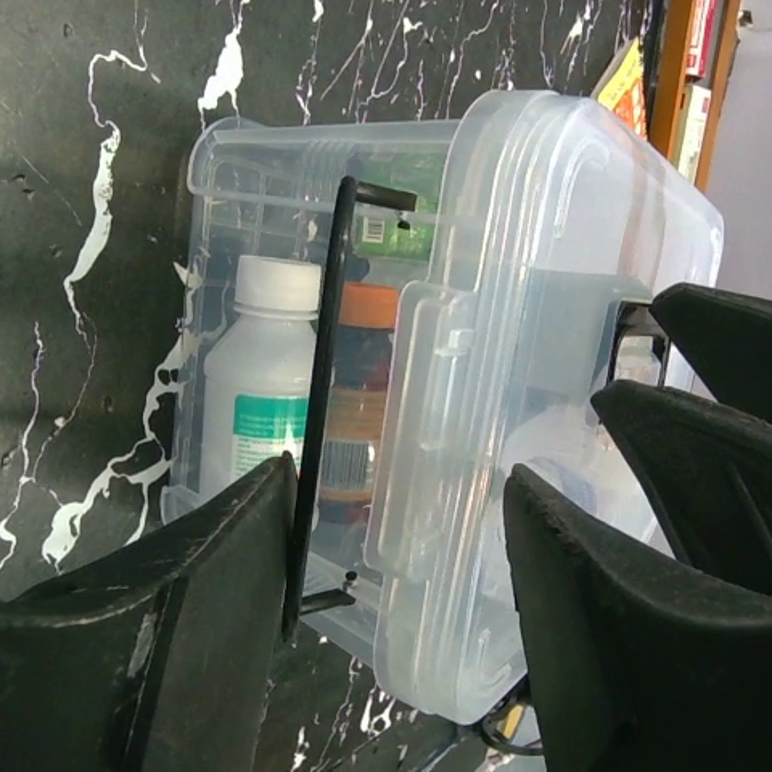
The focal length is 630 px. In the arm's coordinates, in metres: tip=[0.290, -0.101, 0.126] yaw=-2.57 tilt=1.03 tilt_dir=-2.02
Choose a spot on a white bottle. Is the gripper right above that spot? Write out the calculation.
White bottle: at (259, 365)
Spot straight below the gripper: (395, 470)
Offset right in the image ≈ 0.028 m, after correcting for the viewing angle (in raw pixels, the point is left of the landing spot)
Offset up in the image ≈ 0.001 m
Image right, in the arm's axes = (cos(yaw), sin(yaw)) = (cos(-2.57), sin(-2.57)) = (-0.841, -0.541)
Image up, in the arm's axes = (-sin(yaw), cos(yaw)) = (0.541, -0.841)
Move = offset right · image right + offset up · image up = 0.028 · (-0.841, -0.541) + 0.001 · (0.541, -0.841) = (-0.023, -0.016) m
Goal = tip + move = (0.290, -0.101) + (-0.023, -0.016) = (0.267, -0.117) m
Distance to move = √((-0.023)² + (-0.016)²) = 0.028 m
Lined up (within 0.02 m)? 0.028 ≥ 0.02, so no
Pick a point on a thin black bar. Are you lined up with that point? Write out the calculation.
Thin black bar: at (295, 563)
Spot straight below the gripper: (395, 470)
Offset right in the image ≈ -0.027 m
Offset up in the image ≈ -0.014 m
Image right, in the arm's axes = (cos(yaw), sin(yaw)) = (cos(-2.57), sin(-2.57)) = (-0.841, -0.541)
Image up, in the arm's axes = (-sin(yaw), cos(yaw)) = (0.541, -0.841)
Move = offset right · image right + offset up · image up = -0.027 · (-0.841, -0.541) + (-0.014) · (0.541, -0.841) = (0.015, 0.026) m
Goal = tip + move = (0.290, -0.101) + (0.015, 0.026) = (0.305, -0.075) m
Distance to move = √(0.015² + 0.026²) = 0.030 m
Lined up (within 0.02 m)? 0.030 ≥ 0.02, so no
